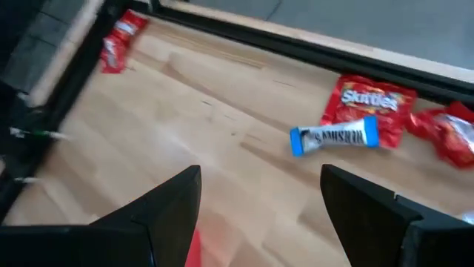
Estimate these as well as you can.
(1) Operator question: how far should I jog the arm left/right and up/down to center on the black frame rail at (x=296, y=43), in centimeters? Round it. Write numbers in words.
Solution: right six centimetres, then up six centimetres
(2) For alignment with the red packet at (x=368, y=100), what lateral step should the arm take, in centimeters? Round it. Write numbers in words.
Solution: right thirteen centimetres
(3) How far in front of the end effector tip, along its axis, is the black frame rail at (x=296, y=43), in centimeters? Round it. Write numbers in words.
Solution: twenty-four centimetres
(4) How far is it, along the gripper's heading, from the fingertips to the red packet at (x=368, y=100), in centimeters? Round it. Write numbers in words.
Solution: seventeen centimetres
